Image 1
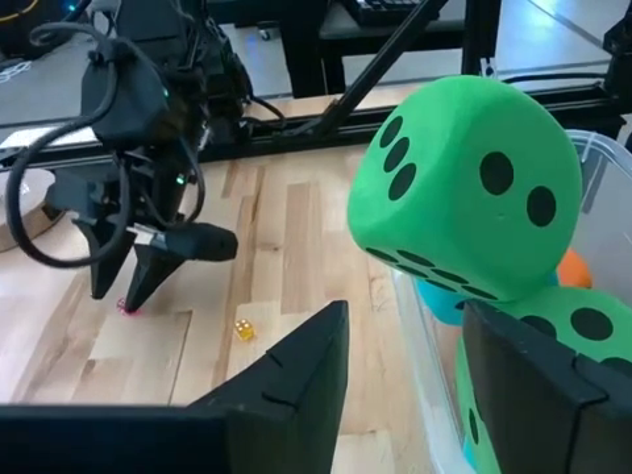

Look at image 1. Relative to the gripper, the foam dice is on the right.
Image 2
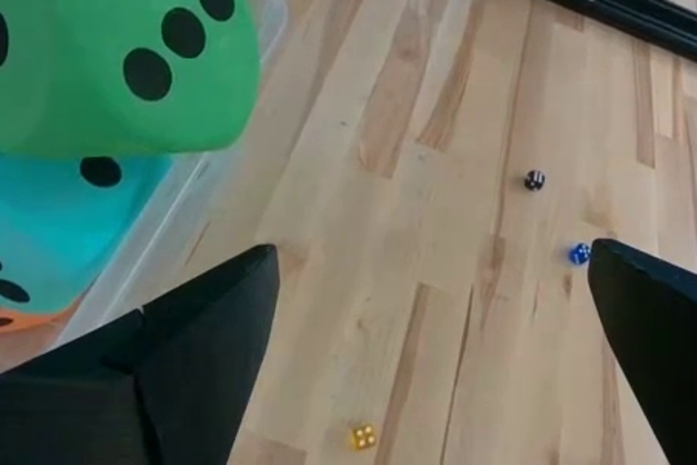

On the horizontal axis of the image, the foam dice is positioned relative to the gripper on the left.
